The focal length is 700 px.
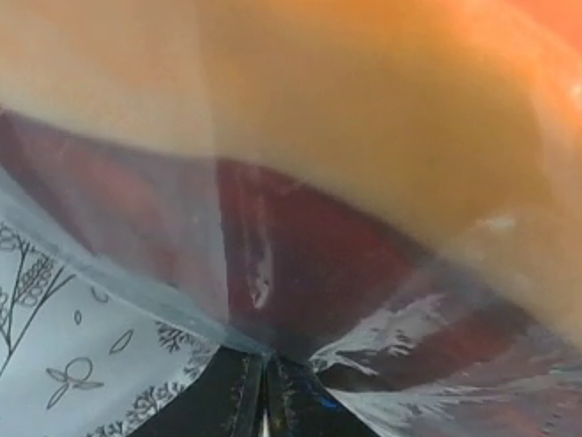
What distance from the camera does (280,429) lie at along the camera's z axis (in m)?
0.089

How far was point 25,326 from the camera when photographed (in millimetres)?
140

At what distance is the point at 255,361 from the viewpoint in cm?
11.7

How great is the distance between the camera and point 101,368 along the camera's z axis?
0.494 ft

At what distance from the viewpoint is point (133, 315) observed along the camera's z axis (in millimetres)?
151

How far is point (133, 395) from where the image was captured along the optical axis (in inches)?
6.14

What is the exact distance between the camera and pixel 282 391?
101mm

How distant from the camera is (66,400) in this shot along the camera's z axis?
0.485 feet

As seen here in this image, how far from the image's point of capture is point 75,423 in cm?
15.0
